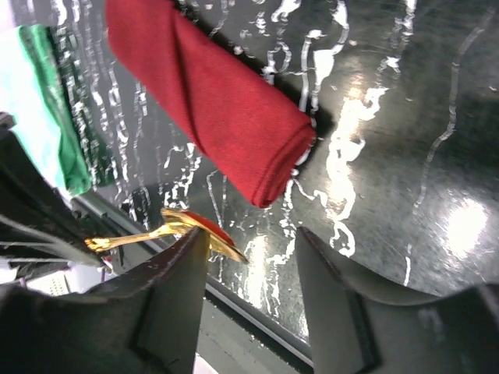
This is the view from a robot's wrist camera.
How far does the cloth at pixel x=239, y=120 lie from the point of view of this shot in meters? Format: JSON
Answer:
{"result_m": 0.247}
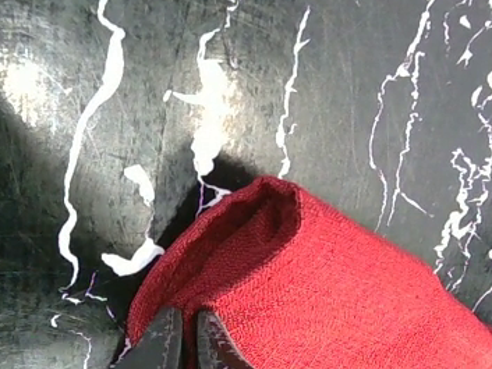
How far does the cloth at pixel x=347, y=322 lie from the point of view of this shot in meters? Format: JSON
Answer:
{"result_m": 0.193}
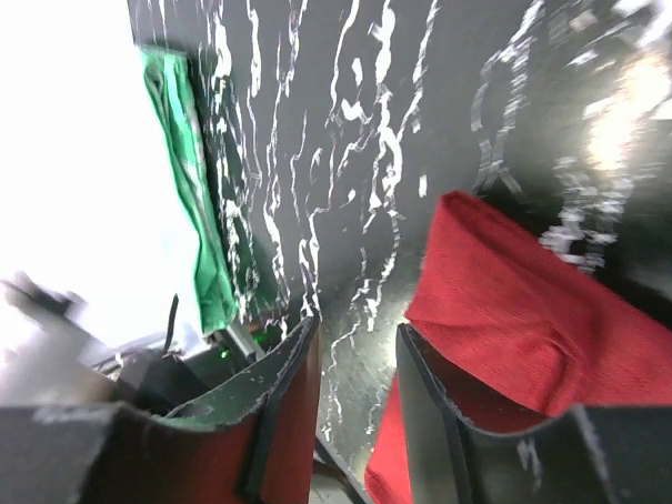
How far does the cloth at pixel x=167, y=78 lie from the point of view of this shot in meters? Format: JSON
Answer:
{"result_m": 0.380}
